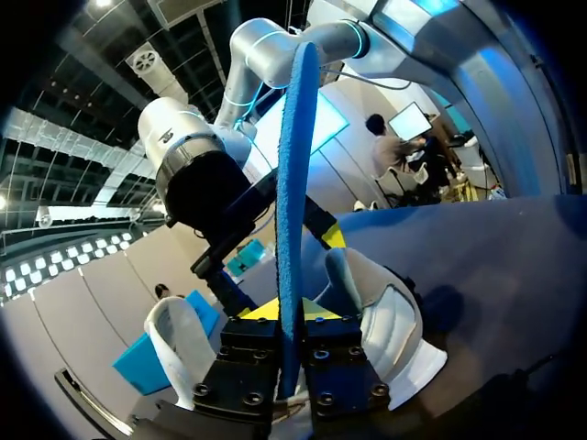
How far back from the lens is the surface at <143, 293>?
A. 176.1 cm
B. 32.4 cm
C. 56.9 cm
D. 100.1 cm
A.
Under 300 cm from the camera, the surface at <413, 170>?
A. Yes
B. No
A.
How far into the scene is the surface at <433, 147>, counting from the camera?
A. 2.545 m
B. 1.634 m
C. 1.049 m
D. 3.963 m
B.
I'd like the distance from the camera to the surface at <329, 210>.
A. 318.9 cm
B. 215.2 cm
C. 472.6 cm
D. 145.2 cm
B.
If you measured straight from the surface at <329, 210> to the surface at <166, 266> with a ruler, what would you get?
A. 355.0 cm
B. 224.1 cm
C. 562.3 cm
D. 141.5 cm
B.
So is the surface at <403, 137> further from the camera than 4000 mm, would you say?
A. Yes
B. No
B.
